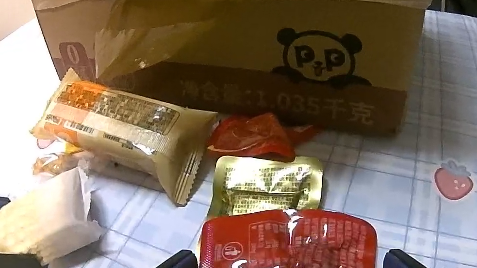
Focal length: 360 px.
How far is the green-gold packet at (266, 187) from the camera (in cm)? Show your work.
Physical span ≈ 5.9 cm
Edge pixels: (212, 187), (322, 187)
Span in pixels = 322 − 212 = 110 px
Depth = focal length × physical span / span in pixels = 360 × 5.9 / 110 = 19.3 cm
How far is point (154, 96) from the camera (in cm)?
25.4
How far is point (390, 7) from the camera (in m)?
0.160
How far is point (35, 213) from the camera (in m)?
0.161
